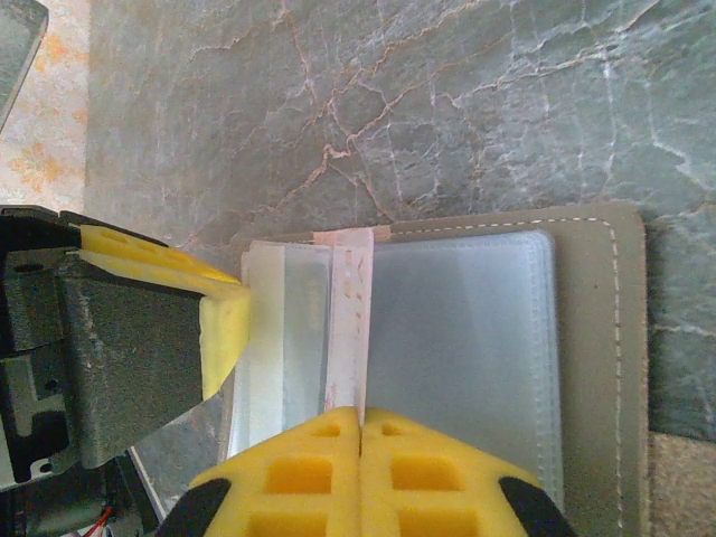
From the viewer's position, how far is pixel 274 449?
7.3cm

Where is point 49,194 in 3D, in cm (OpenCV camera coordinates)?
(-39.5, -8.9, 54.7)

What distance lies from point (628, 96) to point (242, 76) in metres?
0.16

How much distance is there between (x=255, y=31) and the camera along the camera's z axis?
0.604 feet

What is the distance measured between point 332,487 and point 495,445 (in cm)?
4.8

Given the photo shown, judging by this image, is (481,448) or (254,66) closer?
(481,448)

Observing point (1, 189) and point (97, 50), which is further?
point (1, 189)

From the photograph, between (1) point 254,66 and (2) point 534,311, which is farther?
(1) point 254,66

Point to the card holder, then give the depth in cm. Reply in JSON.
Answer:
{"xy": [593, 336], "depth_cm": 8.4}

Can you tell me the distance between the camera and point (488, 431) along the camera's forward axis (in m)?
0.10

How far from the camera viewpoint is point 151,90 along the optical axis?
0.29m

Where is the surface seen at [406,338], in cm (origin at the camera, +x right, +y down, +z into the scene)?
(1.2, 1.9, 11.5)

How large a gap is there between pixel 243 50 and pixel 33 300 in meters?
0.14

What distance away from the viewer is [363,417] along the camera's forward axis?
0.276 ft

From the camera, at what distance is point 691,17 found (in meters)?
0.07

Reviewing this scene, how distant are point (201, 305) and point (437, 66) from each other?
9.3cm

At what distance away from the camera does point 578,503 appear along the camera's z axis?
0.09 m

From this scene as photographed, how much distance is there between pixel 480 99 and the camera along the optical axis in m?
0.10

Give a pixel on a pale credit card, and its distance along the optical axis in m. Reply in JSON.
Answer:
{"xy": [347, 324], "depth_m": 0.120}
